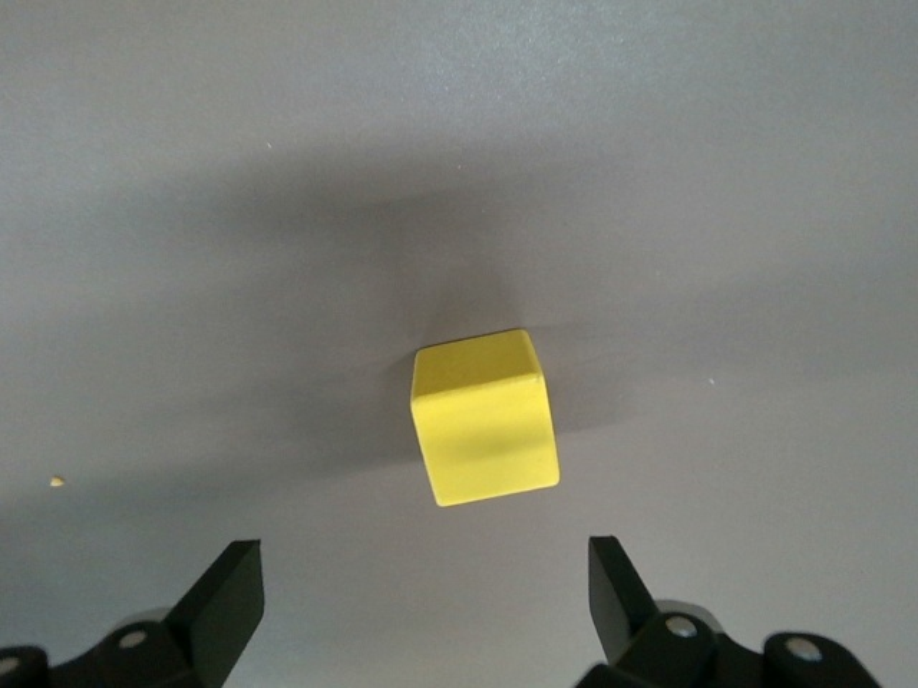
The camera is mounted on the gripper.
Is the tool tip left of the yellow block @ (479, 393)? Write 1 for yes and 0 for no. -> 1
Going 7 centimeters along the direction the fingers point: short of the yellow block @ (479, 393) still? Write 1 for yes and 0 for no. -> 0
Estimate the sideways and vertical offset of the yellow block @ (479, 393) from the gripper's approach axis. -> right: 1.7 centimeters and up: 3.9 centimeters
